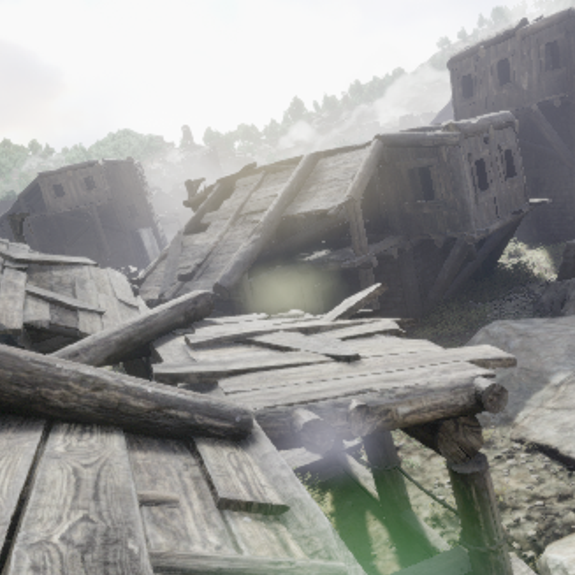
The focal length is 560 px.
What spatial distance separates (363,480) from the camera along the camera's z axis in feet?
29.2

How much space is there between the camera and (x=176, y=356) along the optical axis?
23.3 feet

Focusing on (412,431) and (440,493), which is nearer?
(412,431)

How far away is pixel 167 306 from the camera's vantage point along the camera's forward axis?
8341mm

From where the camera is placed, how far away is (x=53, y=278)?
35.9 ft

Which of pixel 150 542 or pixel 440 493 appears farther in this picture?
pixel 440 493

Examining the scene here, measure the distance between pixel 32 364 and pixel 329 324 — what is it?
4599mm

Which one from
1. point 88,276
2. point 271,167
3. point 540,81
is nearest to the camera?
point 88,276

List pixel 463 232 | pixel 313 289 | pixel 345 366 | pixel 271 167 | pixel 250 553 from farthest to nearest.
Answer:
pixel 271 167 → pixel 313 289 → pixel 463 232 → pixel 345 366 → pixel 250 553

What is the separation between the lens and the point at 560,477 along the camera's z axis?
8.30 m

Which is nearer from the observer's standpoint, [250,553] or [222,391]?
[250,553]

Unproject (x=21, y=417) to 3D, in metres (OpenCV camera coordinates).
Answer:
(-1.72, 0.86, 3.63)

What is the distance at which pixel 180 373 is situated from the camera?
18.1ft

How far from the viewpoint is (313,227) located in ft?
54.7

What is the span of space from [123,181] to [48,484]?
47.5 meters

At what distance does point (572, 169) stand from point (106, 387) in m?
24.5

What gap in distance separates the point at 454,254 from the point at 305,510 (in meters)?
14.6

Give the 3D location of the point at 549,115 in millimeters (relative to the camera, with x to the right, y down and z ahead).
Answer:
(11127, -7126, 24615)

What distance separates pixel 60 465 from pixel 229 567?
101 centimetres

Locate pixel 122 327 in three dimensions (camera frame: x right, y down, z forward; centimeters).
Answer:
(-222, 59, 764)

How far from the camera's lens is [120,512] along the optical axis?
2.24 m

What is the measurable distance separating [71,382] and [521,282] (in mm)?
18656

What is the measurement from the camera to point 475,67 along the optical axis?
991 inches
